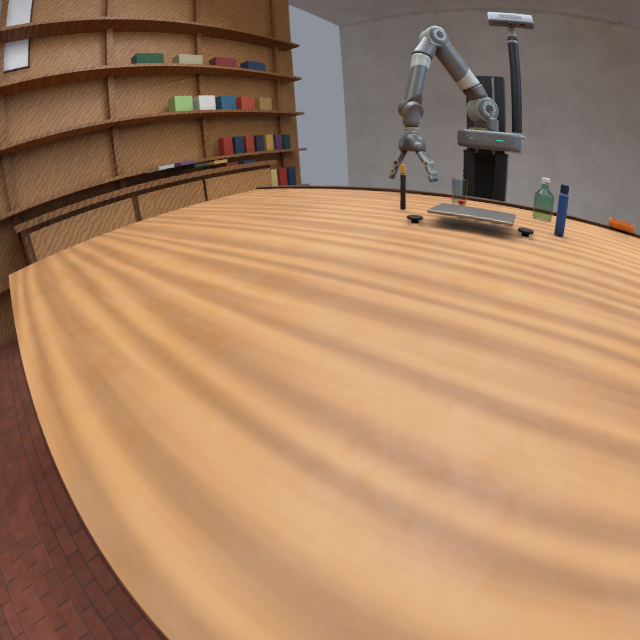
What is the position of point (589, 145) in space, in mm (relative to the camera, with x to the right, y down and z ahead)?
(3980, -2577, 3089)

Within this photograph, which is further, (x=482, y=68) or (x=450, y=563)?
(x=482, y=68)

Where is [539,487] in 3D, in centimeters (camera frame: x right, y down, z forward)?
(13.1, 10.0, 14.4)

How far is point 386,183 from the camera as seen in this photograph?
5460 millimetres

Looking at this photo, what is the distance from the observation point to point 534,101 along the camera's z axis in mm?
3298

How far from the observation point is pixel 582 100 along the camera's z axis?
2813 mm

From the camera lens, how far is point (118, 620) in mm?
464

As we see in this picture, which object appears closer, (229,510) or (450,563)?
(450,563)

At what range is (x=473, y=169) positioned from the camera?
1.35m

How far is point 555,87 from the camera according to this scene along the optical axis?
2.98m

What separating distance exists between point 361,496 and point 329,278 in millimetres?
316

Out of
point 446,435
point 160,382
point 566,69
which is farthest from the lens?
point 566,69

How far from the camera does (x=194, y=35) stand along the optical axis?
2250 mm

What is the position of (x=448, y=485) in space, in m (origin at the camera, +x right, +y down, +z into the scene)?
(0.074, 0.095, 0.159)

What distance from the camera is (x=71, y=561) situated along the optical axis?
58.2 cm

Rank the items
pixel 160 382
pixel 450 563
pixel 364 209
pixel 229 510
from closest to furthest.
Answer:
1. pixel 450 563
2. pixel 229 510
3. pixel 160 382
4. pixel 364 209

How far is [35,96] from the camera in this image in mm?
1393

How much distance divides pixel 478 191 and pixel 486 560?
164.2 cm

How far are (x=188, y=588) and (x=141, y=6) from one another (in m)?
3.87

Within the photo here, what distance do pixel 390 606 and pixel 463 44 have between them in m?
6.00

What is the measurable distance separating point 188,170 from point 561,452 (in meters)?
3.52

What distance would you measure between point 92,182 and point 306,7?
4389 millimetres

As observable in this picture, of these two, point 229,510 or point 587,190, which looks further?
point 587,190
